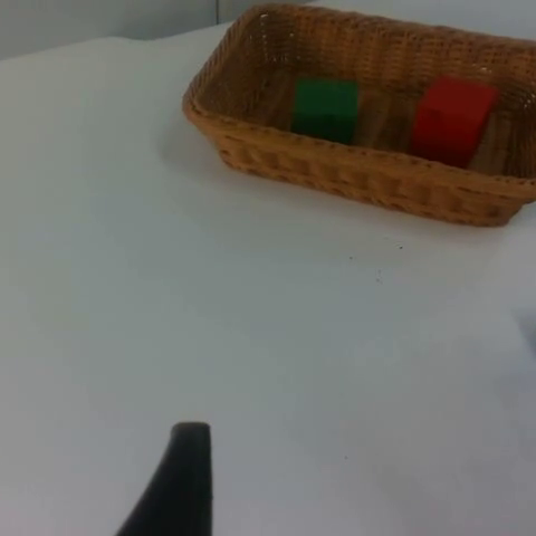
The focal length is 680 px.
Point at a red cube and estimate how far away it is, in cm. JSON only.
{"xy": [455, 106], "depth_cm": 53.5}
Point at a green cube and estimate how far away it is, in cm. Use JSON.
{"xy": [324, 103], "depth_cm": 54.9}
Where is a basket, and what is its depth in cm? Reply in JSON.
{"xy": [239, 97], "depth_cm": 62.1}
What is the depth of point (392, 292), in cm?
50.1
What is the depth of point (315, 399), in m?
0.448
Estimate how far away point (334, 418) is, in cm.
43.8
